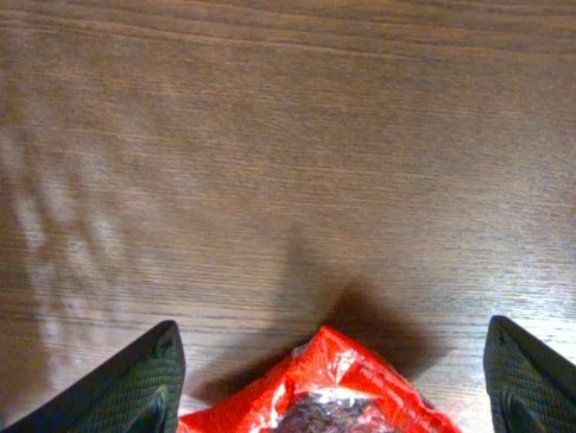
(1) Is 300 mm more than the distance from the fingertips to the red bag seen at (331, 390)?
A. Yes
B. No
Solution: A.
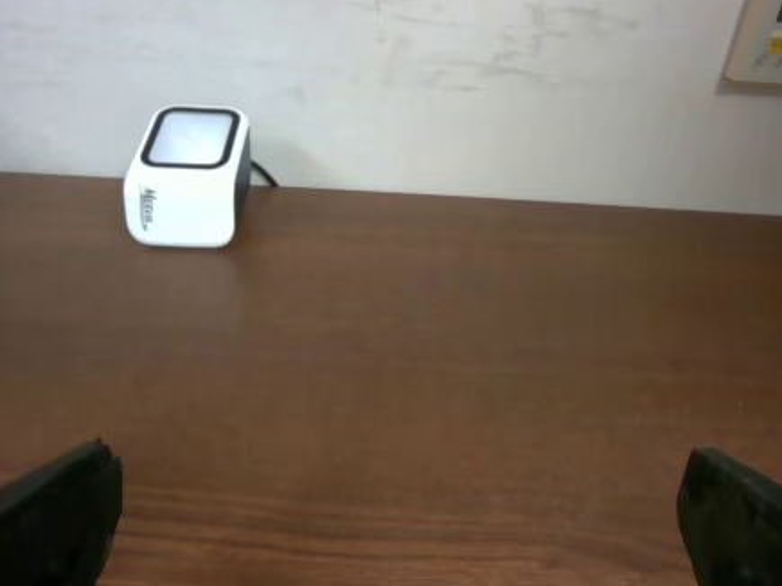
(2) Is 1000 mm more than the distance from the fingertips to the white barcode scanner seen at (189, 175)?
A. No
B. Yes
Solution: B.
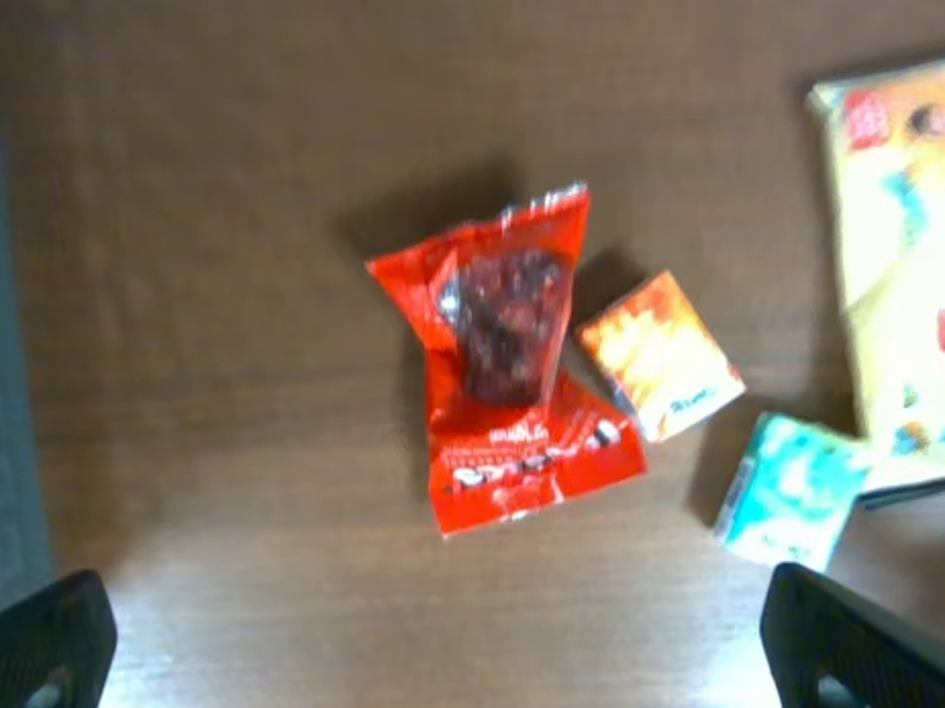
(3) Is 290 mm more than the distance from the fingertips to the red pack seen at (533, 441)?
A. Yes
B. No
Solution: A.
